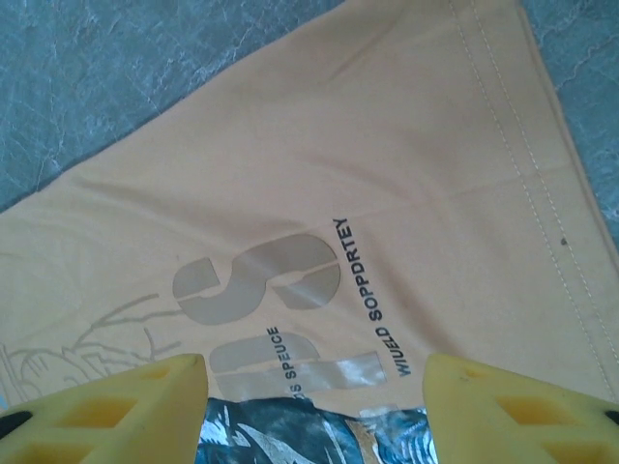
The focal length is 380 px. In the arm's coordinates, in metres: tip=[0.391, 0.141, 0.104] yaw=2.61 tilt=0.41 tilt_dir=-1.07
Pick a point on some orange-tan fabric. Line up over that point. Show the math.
Orange-tan fabric: at (366, 202)
Spot straight below the gripper: (380, 262)
Offset right in the image: about -0.007 m
Offset up in the image: about 0.027 m
Image right, in the arm's axes = (cos(yaw), sin(yaw)) = (cos(2.61), sin(2.61)) = (-0.862, 0.507)
Image up, in the arm's axes = (-sin(yaw), cos(yaw)) = (-0.507, -0.862)
Move = offset right * image right + offset up * image up = -0.007 * (-0.862, 0.507) + 0.027 * (-0.507, -0.862) = (-0.008, -0.027) m
New position = tip + move = (0.391, 0.141) + (-0.008, -0.027) = (0.383, 0.114) m
Length of the move = sqrt((-0.008)^2 + (-0.027)^2) = 0.028 m
Lined up to begin with (within 0.02 m)? 0.028 >= 0.02, so no
